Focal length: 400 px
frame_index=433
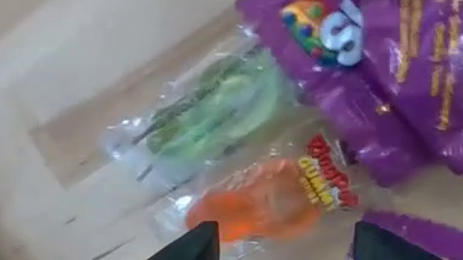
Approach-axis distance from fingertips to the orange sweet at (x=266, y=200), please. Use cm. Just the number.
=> 1.6
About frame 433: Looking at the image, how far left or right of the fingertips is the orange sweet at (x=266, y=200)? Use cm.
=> 0.7 to the left
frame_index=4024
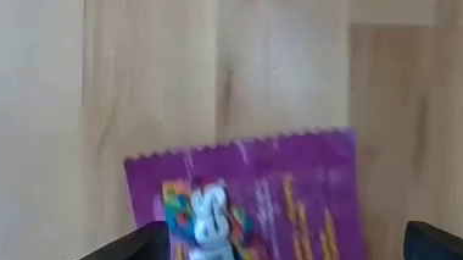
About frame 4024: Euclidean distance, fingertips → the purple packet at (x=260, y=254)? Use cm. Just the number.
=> 1.6
